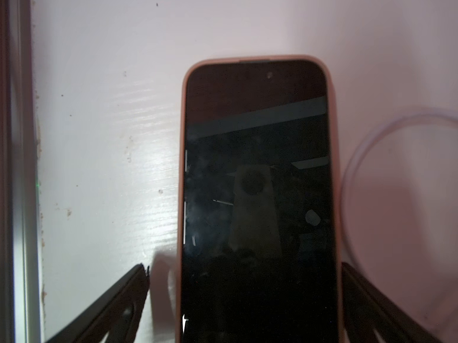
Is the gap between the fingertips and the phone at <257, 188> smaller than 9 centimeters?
yes
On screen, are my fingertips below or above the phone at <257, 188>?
below
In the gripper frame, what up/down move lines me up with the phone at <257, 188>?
up: 3.6 centimeters
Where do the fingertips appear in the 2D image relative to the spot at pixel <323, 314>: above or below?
above
